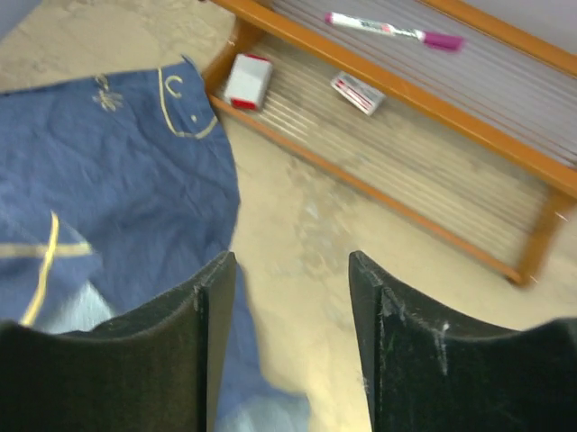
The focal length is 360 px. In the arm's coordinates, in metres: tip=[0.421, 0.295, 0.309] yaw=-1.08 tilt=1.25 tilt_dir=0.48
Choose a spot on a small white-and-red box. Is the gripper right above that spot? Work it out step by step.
Small white-and-red box: pixel (251, 72)
Spot straight below the gripper: (287, 318)
Error right in the image ≈ -0.053 m
Error up in the image ≈ 0.329 m
Image right, in the arm's axes = (cos(yaw), sin(yaw)) = (cos(-1.08), sin(-1.08)) = (0.471, -0.882)
Image up, in the arm's axes = (-sin(yaw), cos(yaw)) = (0.882, 0.471)
Move = error right × image right + error up × image up = -0.053 × (0.471, -0.882) + 0.329 × (0.882, 0.471) = (0.265, 0.202) m
Target = tip + move = (0.421, 0.295) + (0.265, 0.202) = (0.686, 0.497) m
Distance to move = √(0.265² + 0.202²) = 0.333 m
Lined up (within 0.02 m)? 0.333 ≥ 0.02, so no
